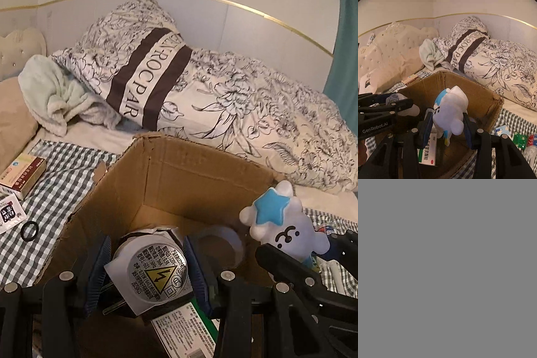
### From the camera, how far is the medicine carton at column 23, row 175, in cm? A rough figure will do. Answer in a sentence.
The camera is separated from the medicine carton at column 23, row 175 by 29cm.

### Which one is more in the foreground, the warning label at column 156, row 270 or the open cardboard box at column 200, row 175? Answer in a sentence.
Weighing the warning label at column 156, row 270 against the open cardboard box at column 200, row 175 for camera distance, the nearer is the warning label.

### distance from camera to the duvet at column 248, row 100, in cm? A rough figure will do. Answer in a sentence.
From where the picture was taken, the duvet at column 248, row 100 is about 45cm away.

### Distance of the small sachet at column 7, row 215 from the lens, in cm? A rough figure will do. Answer in a sentence.
The small sachet at column 7, row 215 sits 24cm from the camera.

### Depth reading at the surface at column 153, row 81, in cm? A rough figure will do. Answer in a sentence.
The range from the camera to the surface at column 153, row 81 is 39cm.

